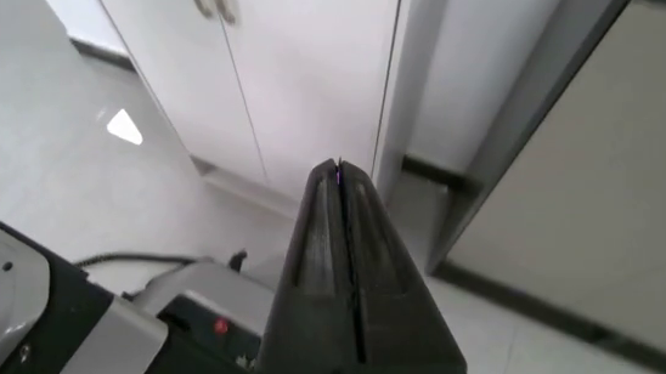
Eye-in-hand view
**Compute the norm of the vector from the surface at x=130, y=372 to the surface at x=33, y=332. Use centimetres. Leave out the unit.**
7.0

**How far does the camera sit from the surface at x=73, y=323? Use centimetres. Leave out the unit.**
22.6

**What distance is the surface at x=34, y=349 from the camera at? Use centimetres. Leave out the unit.**
21.9

**what depth is the surface at x=33, y=332 at
Use centimetres. Leave out the unit.**
22.3

**What's the straight distance from the surface at x=34, y=349 over to the surface at x=73, y=323? Use centimetres. Leave out the unit.**
2.4

